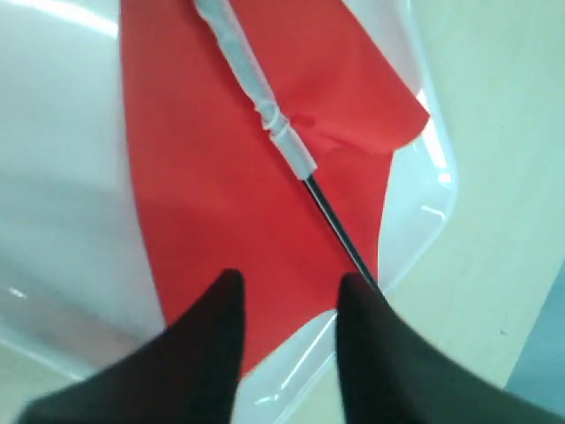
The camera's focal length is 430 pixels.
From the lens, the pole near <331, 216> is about 9.7in away.
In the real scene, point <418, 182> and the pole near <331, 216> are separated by 3.2in, point to point.
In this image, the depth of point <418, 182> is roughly 11.6in.
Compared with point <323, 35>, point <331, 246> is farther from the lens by 2.0in.
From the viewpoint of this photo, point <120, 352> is 7.7in away.
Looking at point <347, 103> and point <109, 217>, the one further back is point <347, 103>.
